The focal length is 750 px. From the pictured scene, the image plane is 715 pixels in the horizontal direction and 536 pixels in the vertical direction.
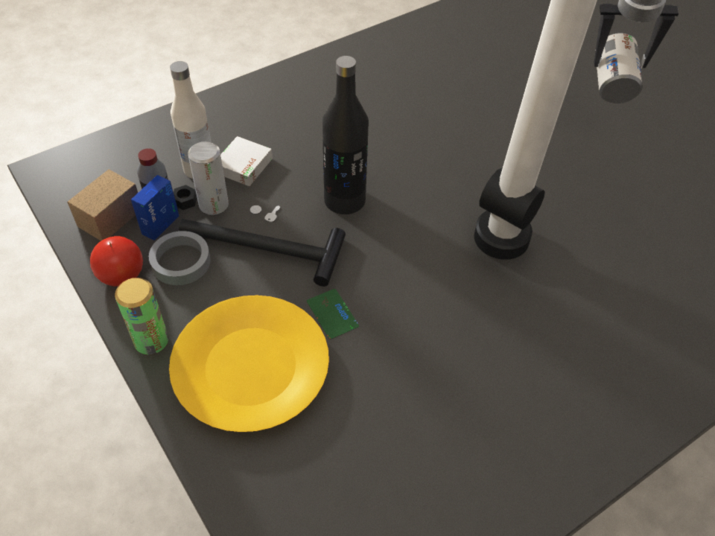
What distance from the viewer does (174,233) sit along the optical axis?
127.8 cm

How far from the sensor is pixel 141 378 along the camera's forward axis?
112.9 cm

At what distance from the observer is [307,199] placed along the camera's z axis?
136.7cm

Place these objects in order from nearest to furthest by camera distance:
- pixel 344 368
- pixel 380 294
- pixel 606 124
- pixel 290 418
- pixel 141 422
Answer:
pixel 290 418, pixel 344 368, pixel 380 294, pixel 606 124, pixel 141 422

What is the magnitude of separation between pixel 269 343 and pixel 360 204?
0.324 m

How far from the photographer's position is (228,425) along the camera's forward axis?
1062mm

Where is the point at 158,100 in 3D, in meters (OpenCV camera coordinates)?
(-0.658, -0.553, 2.466)

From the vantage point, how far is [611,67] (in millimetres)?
1334

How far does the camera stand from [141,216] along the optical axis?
125.8 cm

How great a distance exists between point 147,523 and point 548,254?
1014 millimetres

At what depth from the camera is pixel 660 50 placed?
167.4 cm

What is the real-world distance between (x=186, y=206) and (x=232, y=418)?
0.441 meters

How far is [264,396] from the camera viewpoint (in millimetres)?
1109

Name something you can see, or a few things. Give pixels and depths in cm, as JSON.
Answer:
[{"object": "can", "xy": [208, 177], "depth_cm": 126.1}]

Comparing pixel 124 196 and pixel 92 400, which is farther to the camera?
pixel 92 400

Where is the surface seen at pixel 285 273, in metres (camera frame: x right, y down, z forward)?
(-0.121, 0.009, 1.259)

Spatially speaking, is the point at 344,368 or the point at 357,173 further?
the point at 357,173

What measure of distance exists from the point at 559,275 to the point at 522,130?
0.933 feet
